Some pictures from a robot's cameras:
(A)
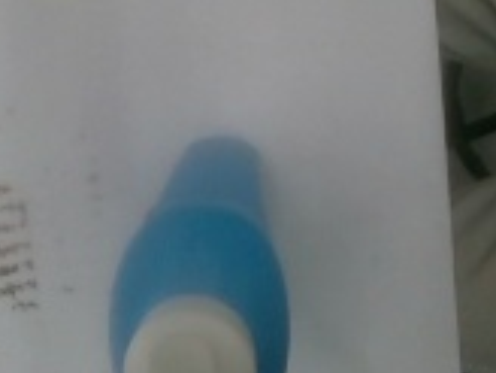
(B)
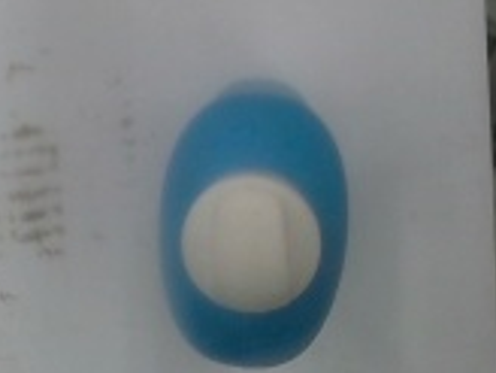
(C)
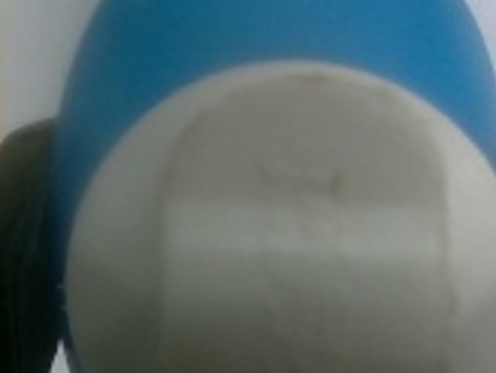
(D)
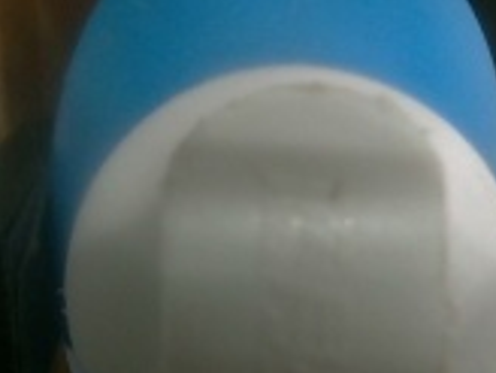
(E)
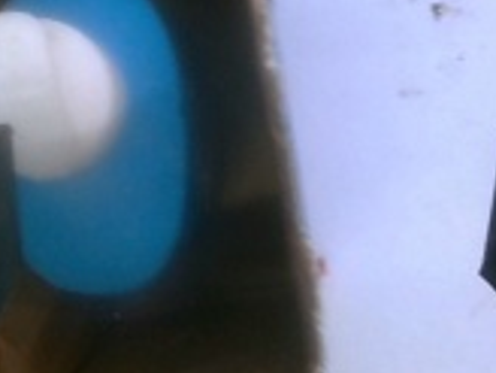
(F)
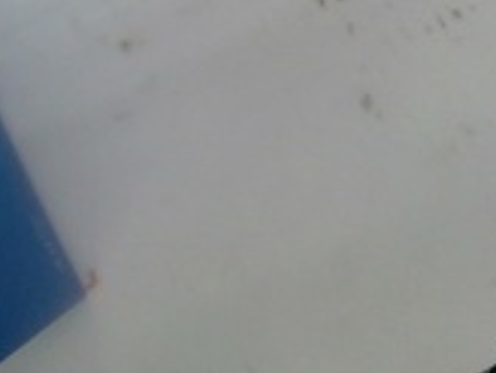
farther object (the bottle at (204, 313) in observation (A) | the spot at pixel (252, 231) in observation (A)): the spot at pixel (252, 231) in observation (A)
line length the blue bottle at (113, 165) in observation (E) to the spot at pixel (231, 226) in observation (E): 17.7 cm
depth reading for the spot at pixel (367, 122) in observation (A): 34.1 cm
